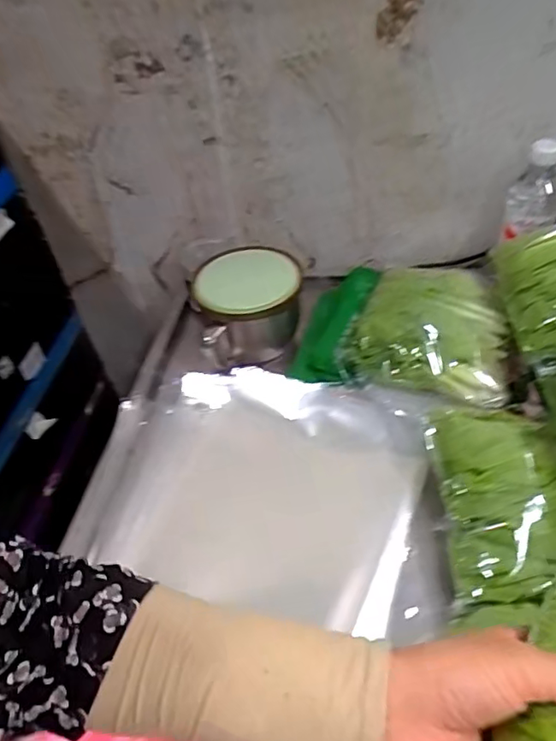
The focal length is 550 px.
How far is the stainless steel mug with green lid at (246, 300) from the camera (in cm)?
75.7
